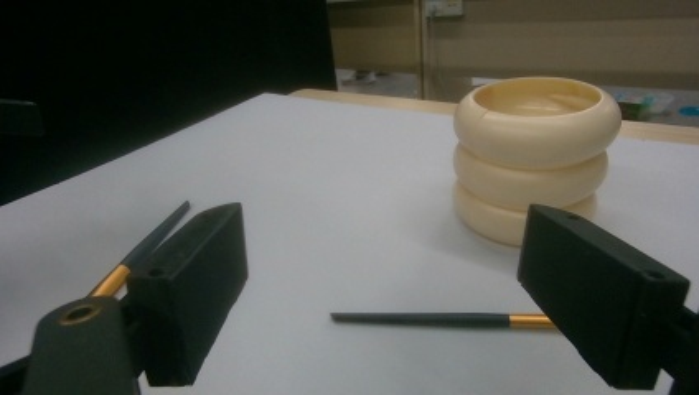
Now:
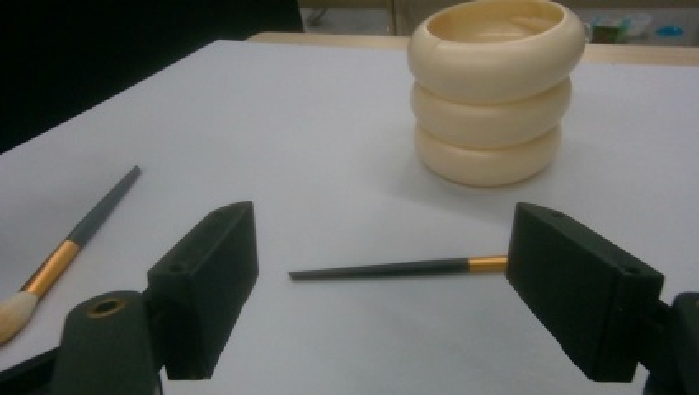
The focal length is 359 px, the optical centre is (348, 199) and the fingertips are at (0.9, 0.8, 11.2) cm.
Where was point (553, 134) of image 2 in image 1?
[589, 202]
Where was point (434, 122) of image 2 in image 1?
[475, 182]
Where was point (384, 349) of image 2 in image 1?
out of view
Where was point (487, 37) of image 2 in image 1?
[527, 109]
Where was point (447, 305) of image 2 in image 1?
[487, 358]
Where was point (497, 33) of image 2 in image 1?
[536, 107]
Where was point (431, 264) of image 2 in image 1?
[471, 317]
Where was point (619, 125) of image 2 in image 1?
[653, 198]
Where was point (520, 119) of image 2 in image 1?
[557, 185]
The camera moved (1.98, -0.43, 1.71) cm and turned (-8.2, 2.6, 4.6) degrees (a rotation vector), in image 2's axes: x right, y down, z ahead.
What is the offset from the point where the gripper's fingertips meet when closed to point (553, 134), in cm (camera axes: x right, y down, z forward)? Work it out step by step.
Match in image 1: (589, 202)
Lens distortion: small, but the shift is too small to rely on once the turn is undone
Depth ≈ 23.5 cm
Right of the camera = (x − centre x) × depth ÷ focal length = (553 − 348) × 23.5 ÷ 359 = 13.4 cm
Down from the camera = (y − centre y) × depth ÷ focal length = (134 − 199) × 23.5 ÷ 359 = -4.3 cm
Offset = (right, down, depth) − fingertips = (13.4, -4.3, 23.5) − (0.9, 0.8, 11.2) = (12.5, -5.1, 12.3) cm
Between the fingers? no
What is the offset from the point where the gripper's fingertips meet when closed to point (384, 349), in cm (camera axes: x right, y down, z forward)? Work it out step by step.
Match in image 1: out of view, so can't triangulate
Depth ≈ 18.2 cm
Right of the camera = (x − centre x) × depth ÷ focal length = (384 − 348) × 18.2 ÷ 359 = 1.8 cm
Down from the camera = (y − centre y) × depth ÷ focal length = (349 − 199) × 18.2 ÷ 359 = 7.6 cm
Offset = (right, down, depth) − fingertips = (1.8, 7.6, 18.2) − (0.9, 0.8, 11.2) = (0.9, 6.8, 7.0) cm
Between the fingers? no
